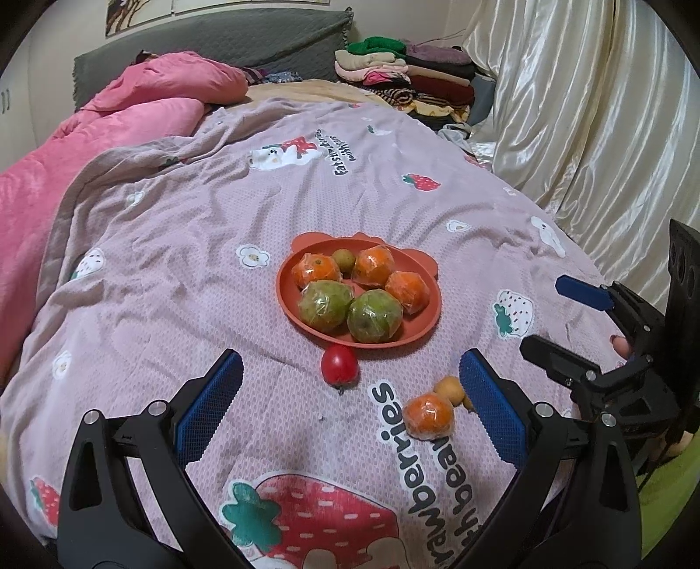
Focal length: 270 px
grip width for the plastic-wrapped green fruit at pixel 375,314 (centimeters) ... 4.5
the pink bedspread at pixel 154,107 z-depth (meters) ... 0.393
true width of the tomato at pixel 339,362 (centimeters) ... 2.9
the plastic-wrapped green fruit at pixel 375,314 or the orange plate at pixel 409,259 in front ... plastic-wrapped green fruit
